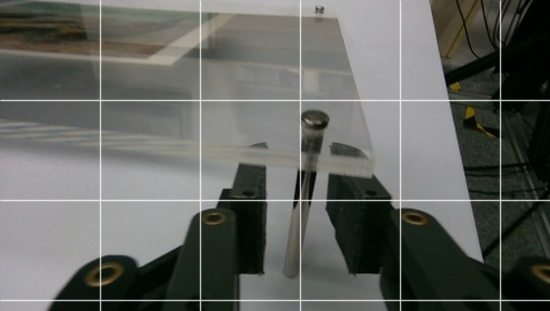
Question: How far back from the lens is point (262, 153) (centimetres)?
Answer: 6.2 centimeters

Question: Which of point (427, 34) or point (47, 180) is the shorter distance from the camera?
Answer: Point (47, 180)

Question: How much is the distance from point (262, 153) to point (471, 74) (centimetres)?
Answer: 126.3 centimeters

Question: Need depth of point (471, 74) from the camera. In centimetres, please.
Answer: 104.3 centimeters

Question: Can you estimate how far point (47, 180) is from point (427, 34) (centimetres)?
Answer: 30.3 centimeters

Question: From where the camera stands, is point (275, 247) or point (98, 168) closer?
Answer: Point (275, 247)

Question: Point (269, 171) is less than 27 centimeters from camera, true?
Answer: Yep

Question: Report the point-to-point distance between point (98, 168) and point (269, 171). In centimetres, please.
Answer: 9.1 centimeters

